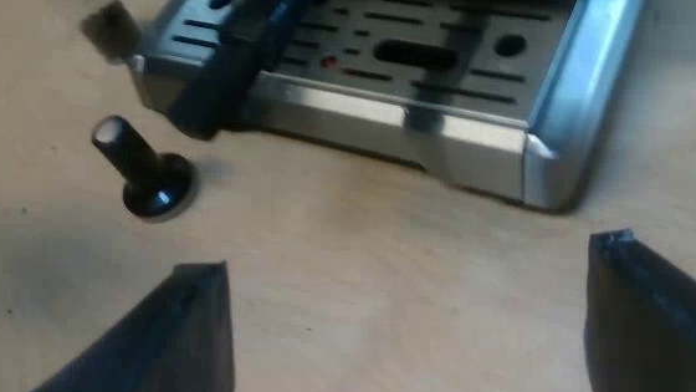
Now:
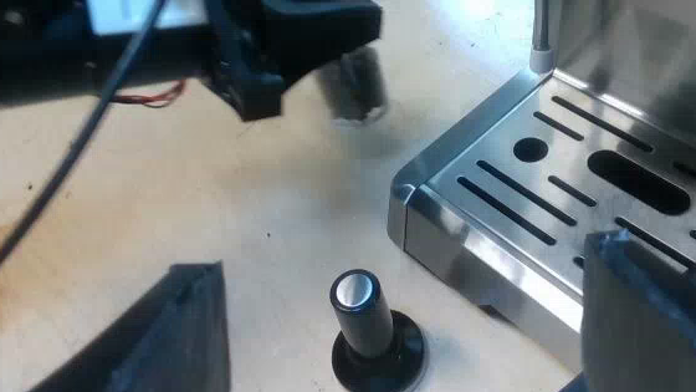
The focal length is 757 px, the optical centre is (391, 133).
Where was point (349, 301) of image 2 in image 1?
[107, 138]
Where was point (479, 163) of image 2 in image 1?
[186, 22]
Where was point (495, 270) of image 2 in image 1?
hidden
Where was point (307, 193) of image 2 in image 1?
[77, 109]
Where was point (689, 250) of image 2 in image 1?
[335, 19]
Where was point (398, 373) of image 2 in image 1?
[174, 188]
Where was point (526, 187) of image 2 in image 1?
[222, 24]
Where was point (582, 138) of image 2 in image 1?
out of view
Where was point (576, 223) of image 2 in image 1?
hidden
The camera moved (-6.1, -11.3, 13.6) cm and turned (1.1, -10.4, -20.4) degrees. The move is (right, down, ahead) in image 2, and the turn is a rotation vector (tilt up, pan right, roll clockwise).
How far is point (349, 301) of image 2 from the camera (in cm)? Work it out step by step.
Match in image 1: (107, 138)
Lens distortion: small
Corrected for the turn = (107, 138) rotated by (-1.1, 10.4, 20.4) degrees = (265, 81)
Shift in y = 81 - 301 = -220 px
Pixels from centre = 81 - 133 = -52 px
Depth = (focal length · move down - pixels from centre · move ahead) / shift = (757 · (-11.3) - (-52) · 13.6) / (-220) = (-8554.1 - (-707.2)) / (-220) = -7846.9 / (-220) = 35.7 cm
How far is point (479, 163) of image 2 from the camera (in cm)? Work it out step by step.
Match in image 1: (186, 22)
Lens distortion: small
Corrected for the turn = (186, 22) rotated by (-1.1, 10.4, 20.4) degrees = (373, 1)
Shift in y = 1 - 163 = -162 px
Pixels from centre = 1 - 133 = -132 px
Depth = (focal length · move down - pixels from centre · move ahead) / shift = (757 · (-11.3) - (-132) · 13.6) / (-162) = (-8554.1 - (-1795.2)) / (-162) = -6758.9 / (-162) = 41.7 cm
